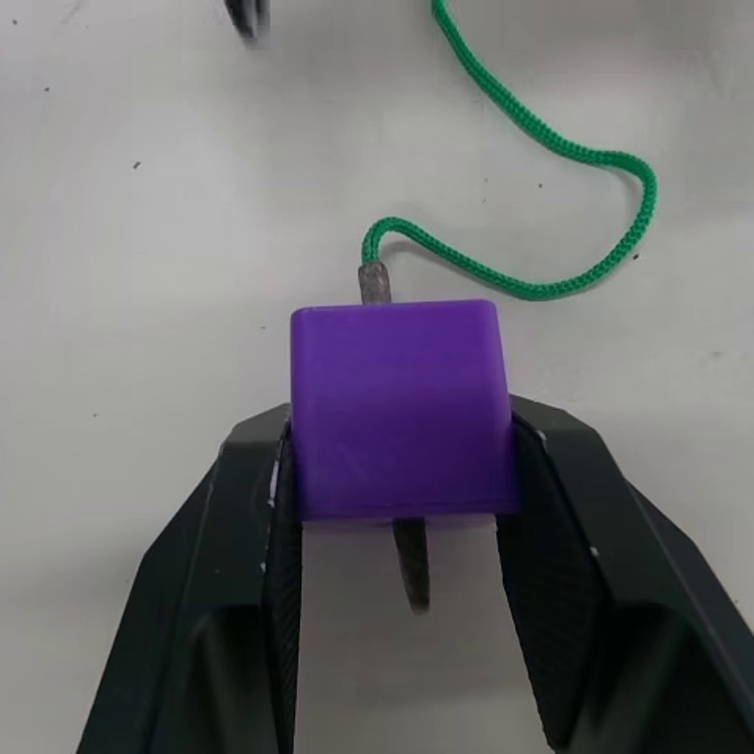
1. Determine whether the purple block is wider than 10 mm.
[a] No
[b] Yes
b
2. What's the range from the camera to the purple block?
[a] 81 mm
[b] 176 mm
a
